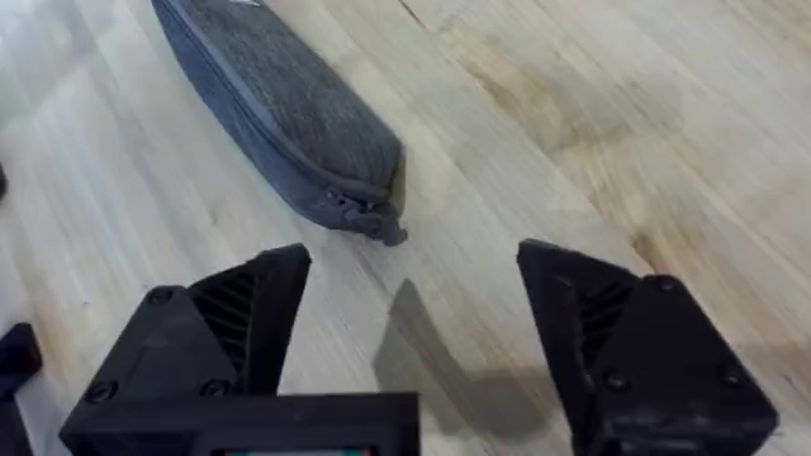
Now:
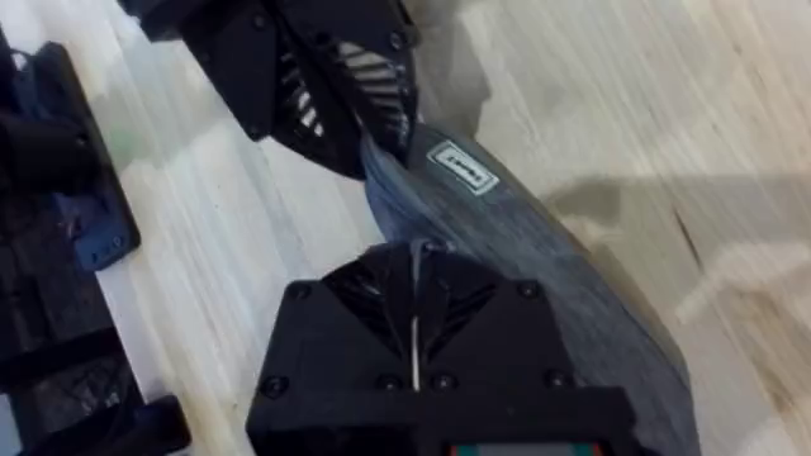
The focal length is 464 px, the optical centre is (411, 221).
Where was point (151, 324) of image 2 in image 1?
[11, 261]
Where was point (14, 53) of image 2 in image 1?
out of view
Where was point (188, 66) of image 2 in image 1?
[54, 32]
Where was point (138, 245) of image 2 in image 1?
[7, 192]
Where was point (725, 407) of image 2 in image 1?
[469, 112]
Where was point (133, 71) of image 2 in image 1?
[10, 52]
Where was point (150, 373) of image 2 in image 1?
[7, 311]
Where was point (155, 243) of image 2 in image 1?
[20, 183]
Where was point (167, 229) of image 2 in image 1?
[32, 166]
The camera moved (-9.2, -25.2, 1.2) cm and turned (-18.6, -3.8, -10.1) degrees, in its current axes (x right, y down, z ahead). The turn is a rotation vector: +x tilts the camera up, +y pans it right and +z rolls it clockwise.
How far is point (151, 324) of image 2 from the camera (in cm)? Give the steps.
In image 1: (11, 261)
Lens distortion: small
Without the rotation = (11, 261) rotated by (18.6, 3.8, 10.1) degrees = (57, 42)
Disparity in y = 42 - 324 = -282 px
Pixels from centre = 42 - 221 = -179 px
Depth = (focal length * move down - pixels from centre * move ahead) / disparity = (464 * (-25.2) - (-179) * 1.2) / (-282) = (-11692.8 - (-214.8)) / (-282) = -11478 / (-282) = 40.7 cm
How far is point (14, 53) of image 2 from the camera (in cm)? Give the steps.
In image 1: out of view, so can't triangulate
Depth by eye ~ 42.8 cm
